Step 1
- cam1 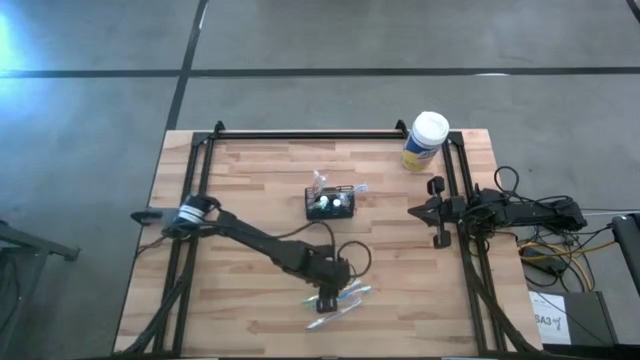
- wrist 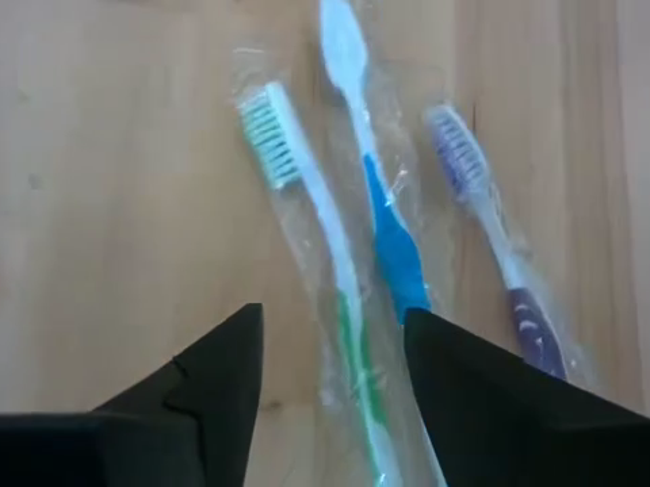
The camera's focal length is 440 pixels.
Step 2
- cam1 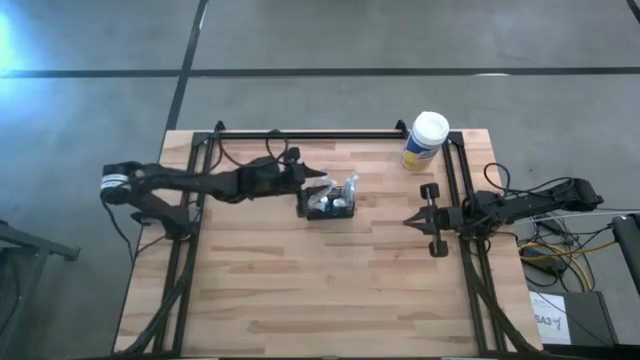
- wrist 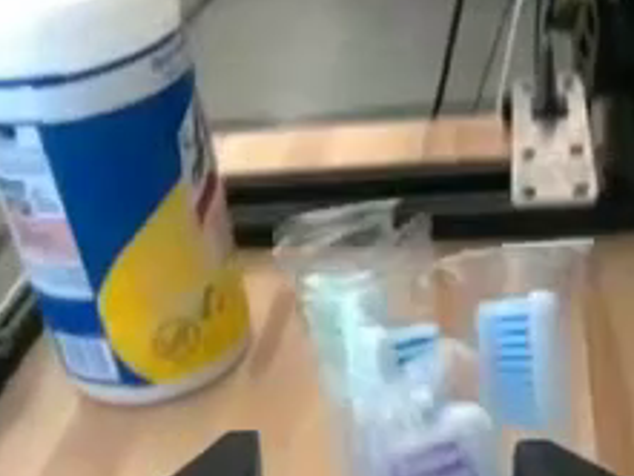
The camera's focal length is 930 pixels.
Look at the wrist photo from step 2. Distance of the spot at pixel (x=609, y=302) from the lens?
Approximately 50.6 centimeters.
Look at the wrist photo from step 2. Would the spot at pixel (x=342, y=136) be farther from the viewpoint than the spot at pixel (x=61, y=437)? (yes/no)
Yes.
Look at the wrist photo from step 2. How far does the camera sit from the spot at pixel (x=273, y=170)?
Approximately 67.0 centimeters.
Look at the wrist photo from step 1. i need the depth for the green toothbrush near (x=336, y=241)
Approximately 13.6 centimeters.
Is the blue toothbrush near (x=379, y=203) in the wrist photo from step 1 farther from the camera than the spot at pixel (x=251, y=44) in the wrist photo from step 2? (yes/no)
No.
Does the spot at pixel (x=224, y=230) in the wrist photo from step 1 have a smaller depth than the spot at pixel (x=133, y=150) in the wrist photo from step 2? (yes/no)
Yes.
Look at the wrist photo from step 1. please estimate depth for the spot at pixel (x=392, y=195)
Approximately 14.1 centimeters.
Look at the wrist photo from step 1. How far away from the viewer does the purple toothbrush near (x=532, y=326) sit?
Approximately 14.9 centimeters.
